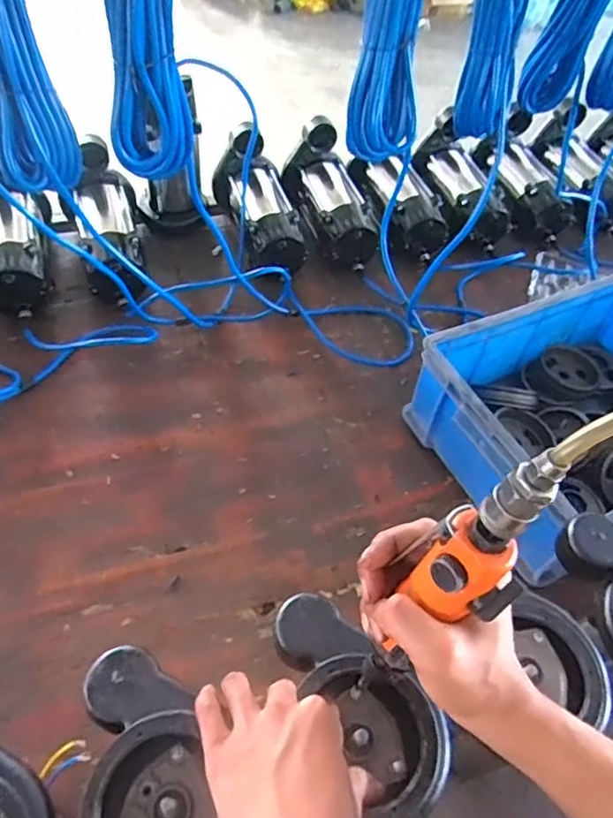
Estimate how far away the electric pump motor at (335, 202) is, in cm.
103.1
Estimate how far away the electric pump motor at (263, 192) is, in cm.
99.3
